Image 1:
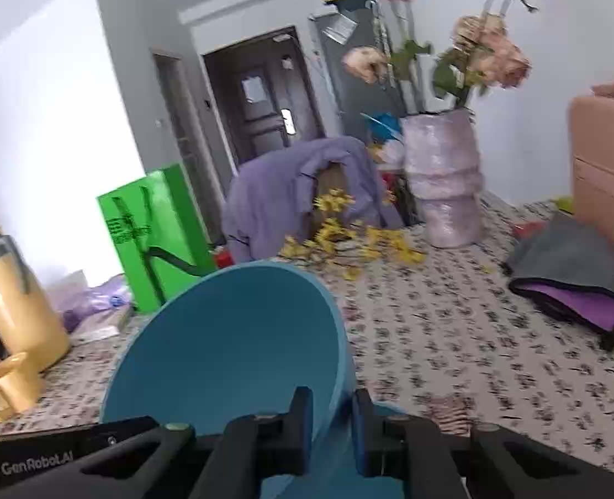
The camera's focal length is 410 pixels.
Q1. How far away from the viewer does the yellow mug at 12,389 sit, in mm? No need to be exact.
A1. 557 mm

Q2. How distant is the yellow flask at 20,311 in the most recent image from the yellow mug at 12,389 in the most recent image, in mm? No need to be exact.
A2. 177 mm

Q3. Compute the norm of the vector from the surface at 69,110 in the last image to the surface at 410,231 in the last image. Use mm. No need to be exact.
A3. 3053 mm

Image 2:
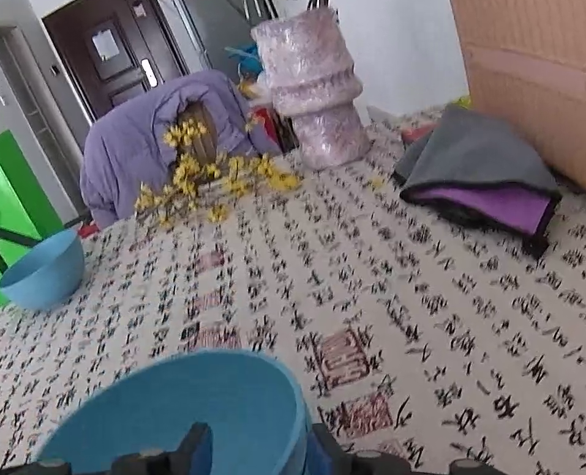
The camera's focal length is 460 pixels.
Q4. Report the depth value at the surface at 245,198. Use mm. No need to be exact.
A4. 695 mm

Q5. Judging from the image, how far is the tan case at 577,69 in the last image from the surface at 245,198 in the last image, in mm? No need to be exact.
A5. 496 mm

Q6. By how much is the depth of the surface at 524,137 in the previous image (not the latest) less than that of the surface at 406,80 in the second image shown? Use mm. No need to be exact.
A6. 160 mm

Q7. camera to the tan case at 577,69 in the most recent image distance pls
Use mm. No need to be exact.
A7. 346 mm

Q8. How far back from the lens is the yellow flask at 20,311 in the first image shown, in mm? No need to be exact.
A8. 676 mm

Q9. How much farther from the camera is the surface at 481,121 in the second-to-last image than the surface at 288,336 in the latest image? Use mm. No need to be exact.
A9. 1038 mm

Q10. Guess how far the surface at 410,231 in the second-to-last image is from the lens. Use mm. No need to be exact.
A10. 832 mm

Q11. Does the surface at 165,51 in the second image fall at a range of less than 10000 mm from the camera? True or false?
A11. True

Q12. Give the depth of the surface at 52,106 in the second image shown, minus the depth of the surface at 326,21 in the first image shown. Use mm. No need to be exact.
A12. 974 mm

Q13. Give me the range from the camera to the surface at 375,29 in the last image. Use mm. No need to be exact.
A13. 1275 mm

